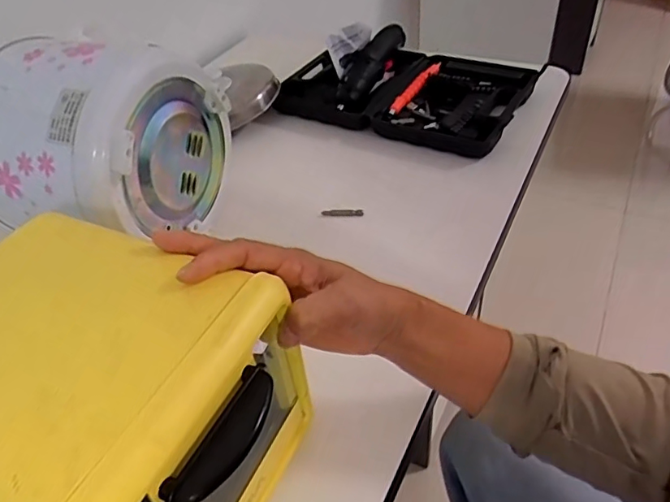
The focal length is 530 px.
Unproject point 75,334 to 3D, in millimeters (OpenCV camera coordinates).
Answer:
(-144, 46, 291)

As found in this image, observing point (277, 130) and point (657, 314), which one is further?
point (657, 314)

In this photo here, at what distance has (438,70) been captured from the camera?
79.9 centimetres

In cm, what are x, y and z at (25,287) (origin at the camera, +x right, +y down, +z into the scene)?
(-19.1, 2.2, 32.4)

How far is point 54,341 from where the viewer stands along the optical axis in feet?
0.946

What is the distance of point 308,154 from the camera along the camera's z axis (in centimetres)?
71.1

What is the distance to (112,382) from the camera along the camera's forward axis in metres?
0.264

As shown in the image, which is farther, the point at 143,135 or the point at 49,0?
the point at 49,0

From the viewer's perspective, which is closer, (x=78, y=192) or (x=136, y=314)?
(x=136, y=314)

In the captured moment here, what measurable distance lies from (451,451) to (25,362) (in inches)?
23.76

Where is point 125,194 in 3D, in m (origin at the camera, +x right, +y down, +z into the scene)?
(-0.186, -0.050, 0.465)

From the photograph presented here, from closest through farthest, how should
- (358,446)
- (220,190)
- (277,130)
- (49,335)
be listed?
(49,335) < (358,446) < (220,190) < (277,130)

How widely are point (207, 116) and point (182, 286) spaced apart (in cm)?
30.5

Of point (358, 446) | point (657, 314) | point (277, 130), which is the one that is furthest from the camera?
point (657, 314)

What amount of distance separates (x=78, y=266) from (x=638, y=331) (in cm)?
206.7

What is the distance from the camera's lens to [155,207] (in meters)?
0.506

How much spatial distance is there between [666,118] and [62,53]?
266.0 centimetres

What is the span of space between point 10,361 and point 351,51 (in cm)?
66.6

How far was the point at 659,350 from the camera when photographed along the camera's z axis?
1.968m

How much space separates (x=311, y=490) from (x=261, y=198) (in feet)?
1.258

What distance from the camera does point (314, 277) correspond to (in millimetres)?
341

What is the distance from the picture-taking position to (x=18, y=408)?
25.5 centimetres

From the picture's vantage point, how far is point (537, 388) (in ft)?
1.155
